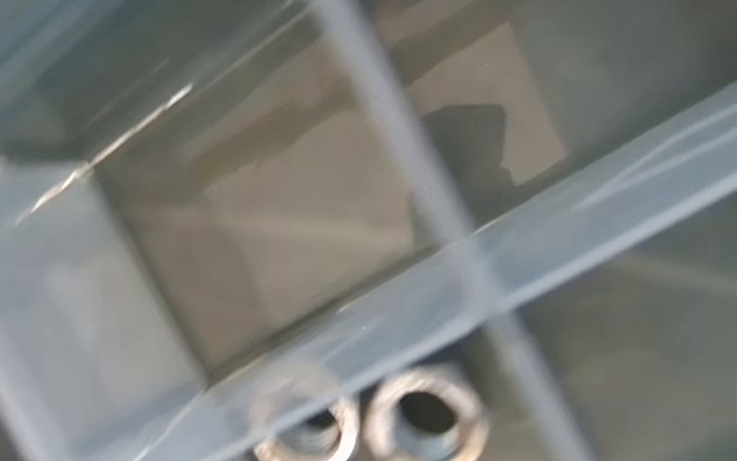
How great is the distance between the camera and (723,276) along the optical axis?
126 mm

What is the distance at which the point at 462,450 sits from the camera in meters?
0.129

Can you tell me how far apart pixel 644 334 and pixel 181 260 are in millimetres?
105

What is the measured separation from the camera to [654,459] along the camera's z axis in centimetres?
13.0

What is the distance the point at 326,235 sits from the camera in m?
0.134

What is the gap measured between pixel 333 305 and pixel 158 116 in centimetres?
5.9

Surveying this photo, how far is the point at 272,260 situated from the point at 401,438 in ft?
0.159

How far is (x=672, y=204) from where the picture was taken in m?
0.073

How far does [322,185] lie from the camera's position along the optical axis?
0.133 meters

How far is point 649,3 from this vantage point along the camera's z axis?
0.399 ft

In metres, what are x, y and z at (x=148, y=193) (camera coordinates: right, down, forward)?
(-0.054, -0.008, 0.139)

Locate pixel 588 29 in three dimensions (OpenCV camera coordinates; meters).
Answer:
(0.042, -0.037, 0.123)

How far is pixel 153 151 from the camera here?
137mm

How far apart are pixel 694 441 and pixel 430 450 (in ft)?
0.179

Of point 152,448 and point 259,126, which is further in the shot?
point 259,126

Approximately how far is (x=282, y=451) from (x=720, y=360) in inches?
3.74

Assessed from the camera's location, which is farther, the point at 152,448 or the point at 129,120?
the point at 129,120

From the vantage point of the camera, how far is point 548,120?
12.6cm

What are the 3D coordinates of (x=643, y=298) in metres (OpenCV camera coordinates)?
(0.056, 0.014, 0.128)

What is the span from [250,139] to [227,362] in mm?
51
